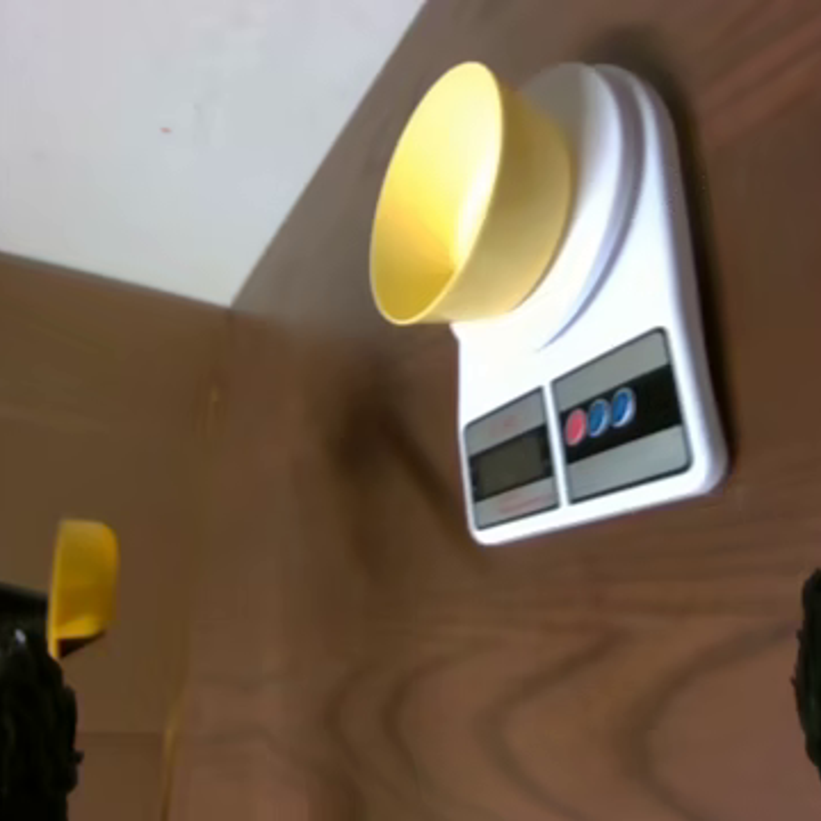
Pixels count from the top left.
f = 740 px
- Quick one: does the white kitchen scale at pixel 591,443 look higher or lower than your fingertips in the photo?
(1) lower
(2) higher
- 2
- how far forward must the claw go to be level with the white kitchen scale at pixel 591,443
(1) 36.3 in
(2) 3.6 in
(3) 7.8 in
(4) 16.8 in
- 3
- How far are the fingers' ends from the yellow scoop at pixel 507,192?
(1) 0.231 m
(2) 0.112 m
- 1
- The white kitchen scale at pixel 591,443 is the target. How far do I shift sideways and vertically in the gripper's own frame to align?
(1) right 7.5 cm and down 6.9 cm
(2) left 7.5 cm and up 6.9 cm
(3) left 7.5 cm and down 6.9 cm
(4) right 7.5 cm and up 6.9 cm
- 1
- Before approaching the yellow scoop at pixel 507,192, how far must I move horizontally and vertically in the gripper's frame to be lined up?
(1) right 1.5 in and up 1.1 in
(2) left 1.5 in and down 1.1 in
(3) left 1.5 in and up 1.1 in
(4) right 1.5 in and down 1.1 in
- 1
